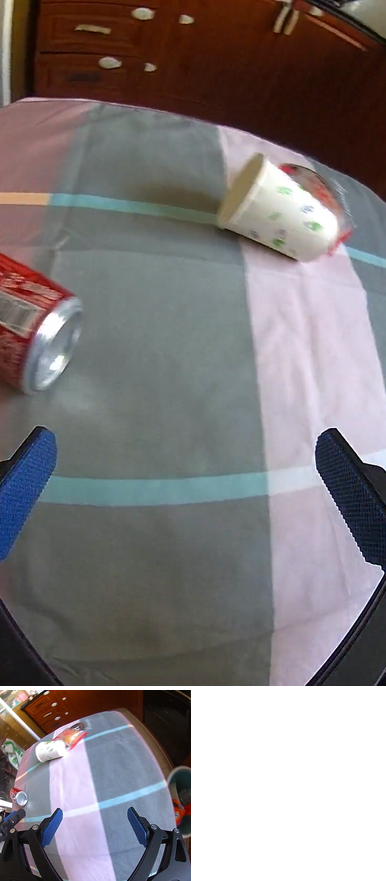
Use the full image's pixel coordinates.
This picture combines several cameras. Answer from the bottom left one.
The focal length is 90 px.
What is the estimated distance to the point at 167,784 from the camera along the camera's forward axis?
15.6 centimetres

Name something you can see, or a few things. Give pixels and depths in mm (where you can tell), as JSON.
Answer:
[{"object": "round dark lid", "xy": [79, 726], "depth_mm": 300}, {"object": "teal bin", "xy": [187, 801]}]

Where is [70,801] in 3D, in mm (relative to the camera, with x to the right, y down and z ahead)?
(-60, 38, 210)

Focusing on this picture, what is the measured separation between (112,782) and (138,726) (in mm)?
996

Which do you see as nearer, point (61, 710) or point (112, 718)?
point (112, 718)

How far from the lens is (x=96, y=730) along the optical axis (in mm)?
264

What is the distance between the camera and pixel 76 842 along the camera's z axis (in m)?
0.173

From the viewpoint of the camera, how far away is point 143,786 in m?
0.172

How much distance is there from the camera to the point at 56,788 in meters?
0.236

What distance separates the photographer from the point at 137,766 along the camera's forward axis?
7.38 inches

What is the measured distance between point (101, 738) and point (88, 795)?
170 mm

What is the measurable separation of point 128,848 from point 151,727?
3.067ft

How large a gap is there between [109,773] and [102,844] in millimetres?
158

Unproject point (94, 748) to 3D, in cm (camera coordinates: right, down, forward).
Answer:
(-0.2, -10.4, 24.0)

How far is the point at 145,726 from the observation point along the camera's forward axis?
26.77 inches

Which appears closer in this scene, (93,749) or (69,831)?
(69,831)

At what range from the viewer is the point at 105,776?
20.4cm

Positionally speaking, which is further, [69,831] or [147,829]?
[69,831]
